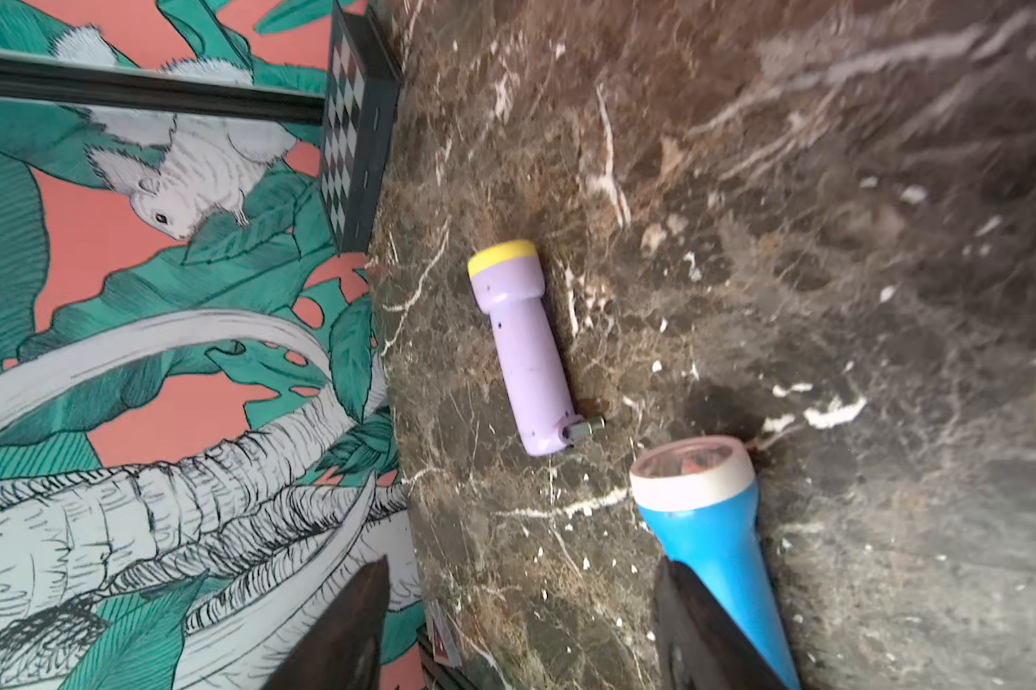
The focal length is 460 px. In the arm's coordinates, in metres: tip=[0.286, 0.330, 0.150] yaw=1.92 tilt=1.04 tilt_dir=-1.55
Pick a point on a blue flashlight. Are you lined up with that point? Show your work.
Blue flashlight: pixel (709, 538)
Going straight down, the gripper lands at: (840, 436)
Error right in the image: about -0.022 m
Error up in the image: about -0.038 m
Image right, in the arm's axes = (cos(yaw), sin(yaw)) = (cos(1.92), sin(1.92)) = (-0.342, 0.940)
Image up, in the arm's axes = (-sin(yaw), cos(yaw)) = (-0.940, -0.342)
Move = error right * image right + error up * image up = -0.022 * (-0.342, 0.940) + (-0.038) * (-0.940, -0.342) = (0.043, -0.008) m
Goal = tip + move = (0.286, 0.330) + (0.043, -0.008) = (0.329, 0.322) m
Length of the move = sqrt(0.043^2 + (-0.008)^2) = 0.044 m
Lined up (within 0.02 m)? 0.044 >= 0.02, so no
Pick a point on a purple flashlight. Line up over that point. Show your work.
Purple flashlight: pixel (520, 353)
Going straight down, the gripper lands at: (840, 436)
Error right in the image: about -0.157 m
Error up in the image: about -0.001 m
Image right, in the arm's axes = (cos(yaw), sin(yaw)) = (cos(1.92), sin(1.92)) = (-0.342, 0.940)
Image up, in the arm's axes = (-sin(yaw), cos(yaw)) = (-0.940, -0.342)
Move = error right * image right + error up * image up = -0.157 * (-0.342, 0.940) + (-0.001) * (-0.940, -0.342) = (0.055, -0.147) m
Goal = tip + move = (0.286, 0.330) + (0.055, -0.147) = (0.341, 0.183) m
Length of the move = sqrt(0.055^2 + (-0.147)^2) = 0.157 m
Already lined up (within 0.02 m)? 0.157 >= 0.02, so no
